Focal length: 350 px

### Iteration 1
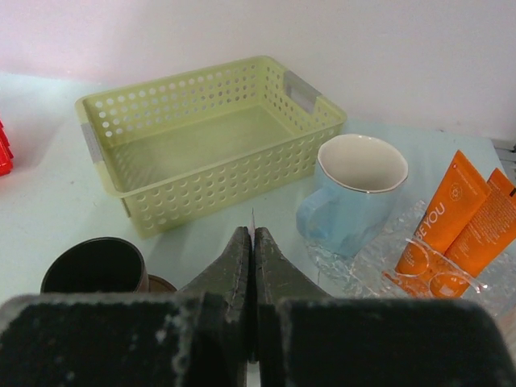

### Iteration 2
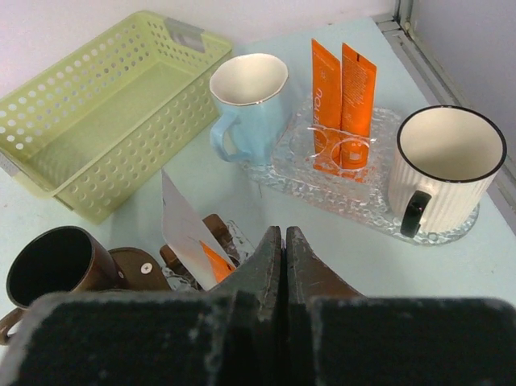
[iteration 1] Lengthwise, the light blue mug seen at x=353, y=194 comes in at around 12.1 centimeters.
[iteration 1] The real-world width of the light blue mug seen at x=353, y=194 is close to 7.4 centimeters.
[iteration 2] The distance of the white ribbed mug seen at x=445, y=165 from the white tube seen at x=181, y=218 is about 26.1 centimeters.
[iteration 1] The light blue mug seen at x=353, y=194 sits 29.5 centimeters from the camera.
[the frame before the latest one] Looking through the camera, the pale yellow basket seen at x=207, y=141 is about 52.2 centimeters away.
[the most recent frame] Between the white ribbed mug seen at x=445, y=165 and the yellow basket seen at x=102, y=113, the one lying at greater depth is the yellow basket.
